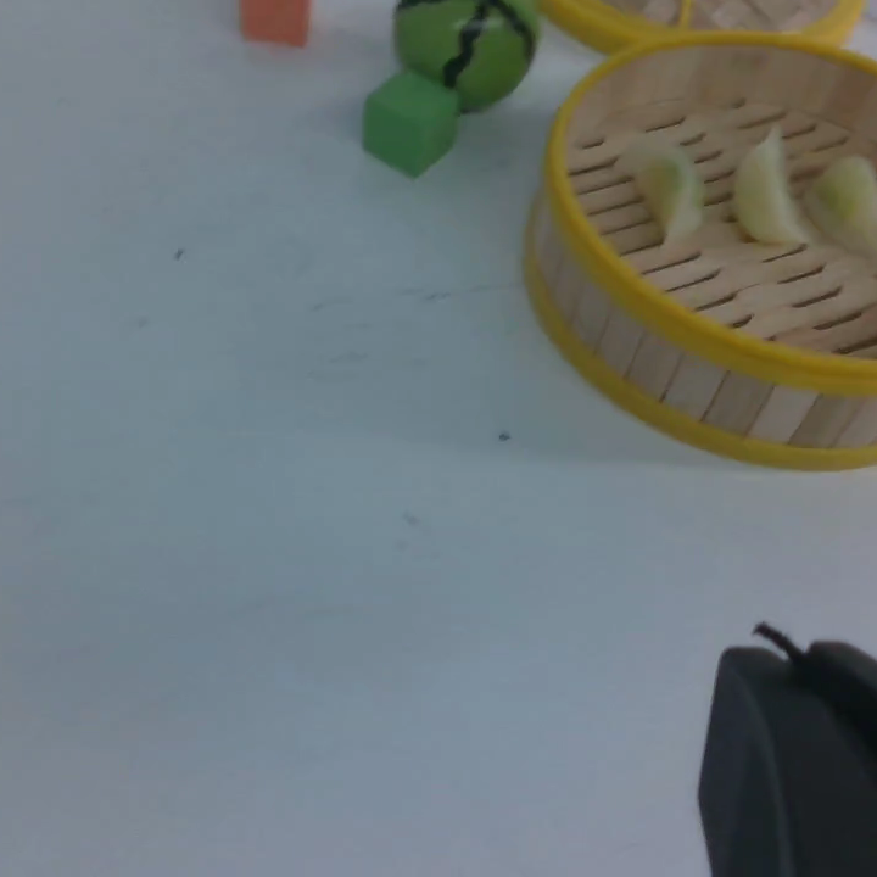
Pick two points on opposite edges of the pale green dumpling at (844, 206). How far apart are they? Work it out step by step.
Real size ≈ 4.6 cm
Edges: (832, 163), (859, 254)
Size in pixels = sqrt((859 - 832)^2 + (254 - 163)^2) = 95 px
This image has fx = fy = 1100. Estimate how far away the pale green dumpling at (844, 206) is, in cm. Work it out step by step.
Distance = focal length * real size / size in pixels = 1100 * 4.6 / 95 = 53.3 cm
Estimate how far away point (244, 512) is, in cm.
43.6
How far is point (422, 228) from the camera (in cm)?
54.3
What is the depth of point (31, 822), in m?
0.355
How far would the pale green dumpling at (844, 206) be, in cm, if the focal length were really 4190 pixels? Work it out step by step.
Distance = focal length * real size / size in pixels = 4190 * 4.6 / 95 = 202.9 cm
